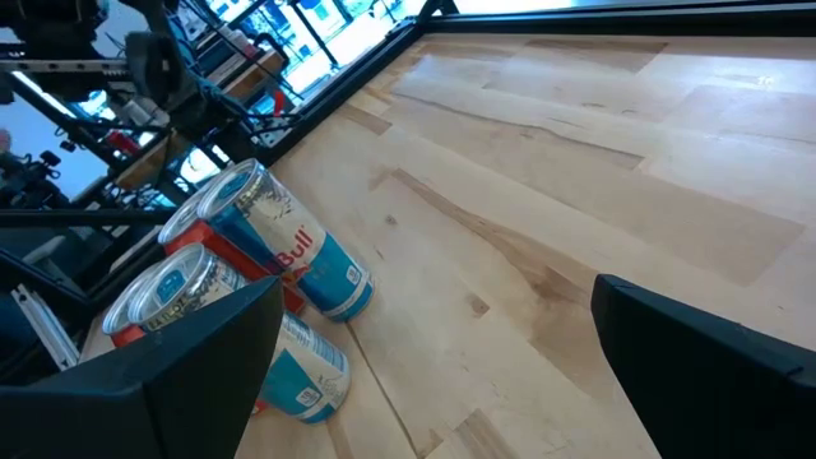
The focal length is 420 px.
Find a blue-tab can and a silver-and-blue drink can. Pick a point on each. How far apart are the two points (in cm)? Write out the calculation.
Blue-tab can: pixel (307, 381), depth ≈ 25.8 cm
Silver-and-blue drink can: pixel (250, 208), depth ≈ 25.6 cm
Offset across the image ≈ 11.3 cm
Depth offset = 25.8 - 25.6 = 0.2 cm
Total distance = sqrt(offset across the image^2 + depth offset^2) = sqrt(11.3^2 + 0.2^2) = 11.3 cm
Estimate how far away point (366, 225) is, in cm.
41.3
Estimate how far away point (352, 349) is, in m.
0.31
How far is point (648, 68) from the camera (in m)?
0.34
